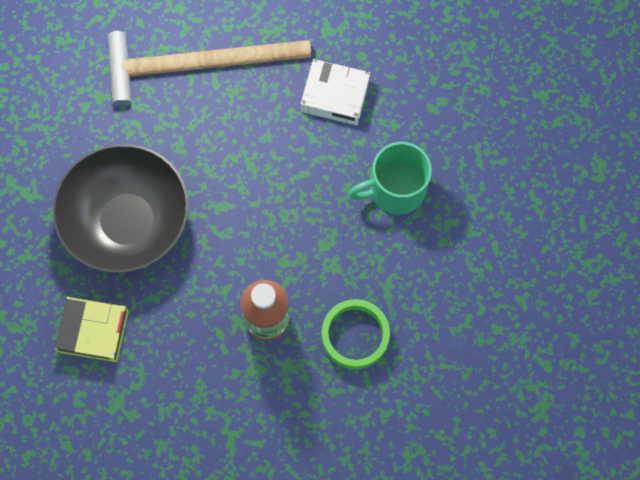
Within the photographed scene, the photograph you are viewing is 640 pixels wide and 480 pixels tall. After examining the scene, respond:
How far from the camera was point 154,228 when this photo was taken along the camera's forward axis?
159.7cm

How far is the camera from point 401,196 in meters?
1.537

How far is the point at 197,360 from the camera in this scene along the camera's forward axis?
60.93 inches

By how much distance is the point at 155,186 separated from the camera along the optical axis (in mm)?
1606

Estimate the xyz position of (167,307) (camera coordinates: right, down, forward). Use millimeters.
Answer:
(-213, 94, 1569)

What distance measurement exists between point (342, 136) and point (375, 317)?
276mm

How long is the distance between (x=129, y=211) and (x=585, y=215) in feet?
2.147

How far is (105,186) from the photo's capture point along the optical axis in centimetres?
160.8

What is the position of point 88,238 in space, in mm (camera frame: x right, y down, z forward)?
(-327, -2, 1584)

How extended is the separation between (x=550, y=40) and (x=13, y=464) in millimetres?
987

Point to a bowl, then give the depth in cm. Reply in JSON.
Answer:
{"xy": [120, 208], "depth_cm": 160.6}

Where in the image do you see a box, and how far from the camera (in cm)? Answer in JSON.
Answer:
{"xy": [335, 92], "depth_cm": 163.2}

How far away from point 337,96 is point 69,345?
1.701ft

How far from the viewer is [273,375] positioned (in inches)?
60.73

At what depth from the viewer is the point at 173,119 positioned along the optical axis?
1650 millimetres

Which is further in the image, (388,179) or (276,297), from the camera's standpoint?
(388,179)

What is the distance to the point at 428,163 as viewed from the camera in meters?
1.551

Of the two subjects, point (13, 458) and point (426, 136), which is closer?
point (13, 458)
